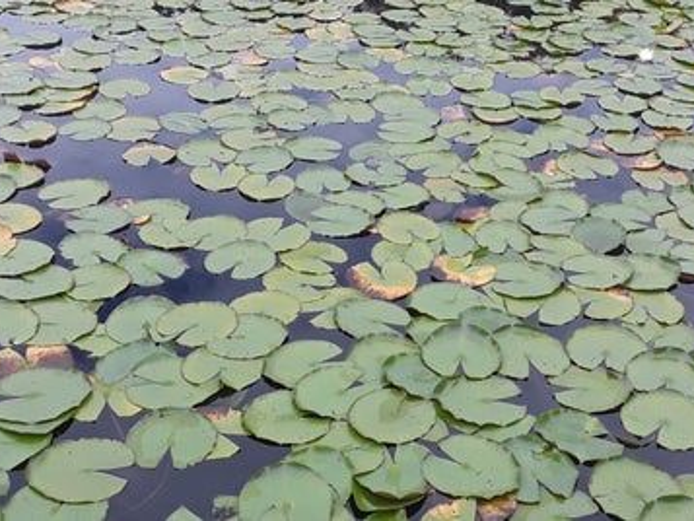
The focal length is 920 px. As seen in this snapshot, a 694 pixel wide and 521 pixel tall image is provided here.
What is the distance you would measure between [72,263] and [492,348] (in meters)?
1.27

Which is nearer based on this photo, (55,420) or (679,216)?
(55,420)

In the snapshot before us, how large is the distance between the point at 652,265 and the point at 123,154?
191 centimetres

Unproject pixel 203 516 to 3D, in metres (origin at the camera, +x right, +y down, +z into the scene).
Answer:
(-0.32, 0.56, 2.04)

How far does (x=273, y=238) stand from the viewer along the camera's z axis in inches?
115

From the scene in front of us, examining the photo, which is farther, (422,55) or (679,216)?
(422,55)

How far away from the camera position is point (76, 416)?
2.24m

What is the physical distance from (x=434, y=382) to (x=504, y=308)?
41 centimetres

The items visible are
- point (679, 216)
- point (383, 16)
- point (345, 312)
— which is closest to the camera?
point (345, 312)

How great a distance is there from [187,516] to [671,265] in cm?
166

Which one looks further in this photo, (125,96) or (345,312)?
(125,96)

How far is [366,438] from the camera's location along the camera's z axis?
2185 mm

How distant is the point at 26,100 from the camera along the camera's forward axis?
3770mm

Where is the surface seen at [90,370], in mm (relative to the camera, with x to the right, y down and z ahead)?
(-660, 283, 2389)

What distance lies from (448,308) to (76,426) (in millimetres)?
1047

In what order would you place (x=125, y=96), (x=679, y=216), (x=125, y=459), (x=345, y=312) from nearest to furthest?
(x=125, y=459)
(x=345, y=312)
(x=679, y=216)
(x=125, y=96)

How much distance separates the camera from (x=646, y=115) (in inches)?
151

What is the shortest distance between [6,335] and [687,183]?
2349mm

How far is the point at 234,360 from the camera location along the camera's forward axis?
2.41 metres

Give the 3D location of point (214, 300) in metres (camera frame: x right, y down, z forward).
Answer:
(-0.38, 0.11, 2.66)

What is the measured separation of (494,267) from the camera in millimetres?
2799

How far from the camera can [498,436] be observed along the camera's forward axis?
2213mm

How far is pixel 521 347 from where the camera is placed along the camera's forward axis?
97.7 inches
